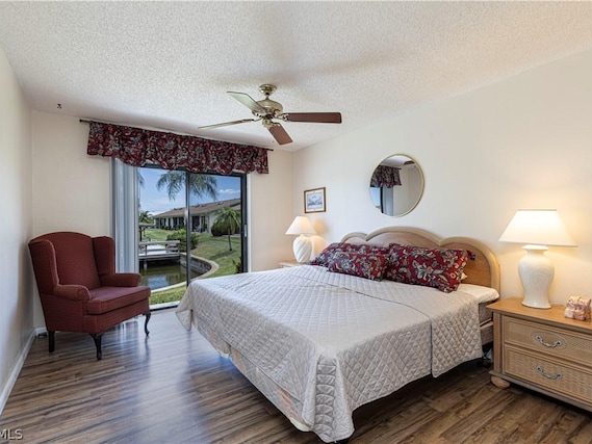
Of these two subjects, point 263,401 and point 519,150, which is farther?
point 519,150

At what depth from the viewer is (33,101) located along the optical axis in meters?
2.82

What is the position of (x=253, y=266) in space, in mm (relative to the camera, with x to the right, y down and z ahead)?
(-704, 728, 4728)

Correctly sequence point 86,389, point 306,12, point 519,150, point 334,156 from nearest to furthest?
point 306,12 < point 86,389 < point 519,150 < point 334,156

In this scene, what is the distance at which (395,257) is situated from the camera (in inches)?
118

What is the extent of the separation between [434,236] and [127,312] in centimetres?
325

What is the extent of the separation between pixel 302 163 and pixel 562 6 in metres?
3.53

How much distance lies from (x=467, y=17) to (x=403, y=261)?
76.0 inches

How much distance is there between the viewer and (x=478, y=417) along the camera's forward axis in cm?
190

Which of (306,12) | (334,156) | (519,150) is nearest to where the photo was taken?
(306,12)

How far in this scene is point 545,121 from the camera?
2441 millimetres

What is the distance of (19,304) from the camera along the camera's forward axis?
2425 mm

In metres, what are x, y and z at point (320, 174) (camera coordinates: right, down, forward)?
(0.38, -0.75, 4.61)

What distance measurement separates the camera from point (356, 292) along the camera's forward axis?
2464 millimetres

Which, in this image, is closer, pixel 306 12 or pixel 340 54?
pixel 306 12

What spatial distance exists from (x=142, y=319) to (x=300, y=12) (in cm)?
366

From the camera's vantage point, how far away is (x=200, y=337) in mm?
3108

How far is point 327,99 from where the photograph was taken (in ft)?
9.66

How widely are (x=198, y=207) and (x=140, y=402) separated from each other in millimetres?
2841

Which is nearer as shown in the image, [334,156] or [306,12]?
[306,12]

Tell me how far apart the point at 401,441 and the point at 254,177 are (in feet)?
12.6

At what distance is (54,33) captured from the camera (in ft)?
5.96

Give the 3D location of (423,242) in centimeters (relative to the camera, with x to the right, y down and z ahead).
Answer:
(136, 22, 319)
